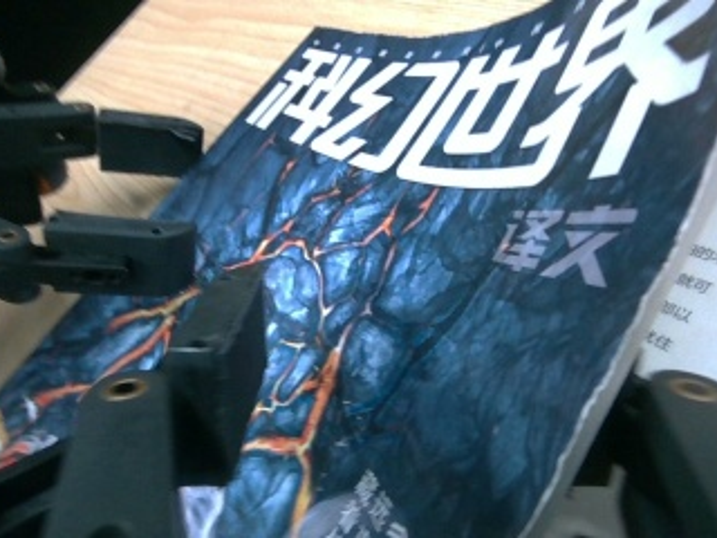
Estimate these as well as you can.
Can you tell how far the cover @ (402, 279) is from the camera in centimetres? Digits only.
12.0
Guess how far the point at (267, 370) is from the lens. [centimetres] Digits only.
12.5
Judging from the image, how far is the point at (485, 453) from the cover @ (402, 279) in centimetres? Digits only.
4.5
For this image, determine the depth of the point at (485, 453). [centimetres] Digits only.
9.2
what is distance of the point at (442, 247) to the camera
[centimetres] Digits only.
12.0
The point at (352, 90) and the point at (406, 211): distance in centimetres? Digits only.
6.2
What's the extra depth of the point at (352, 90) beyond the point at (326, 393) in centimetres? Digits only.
5.5
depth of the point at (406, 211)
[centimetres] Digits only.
13.1
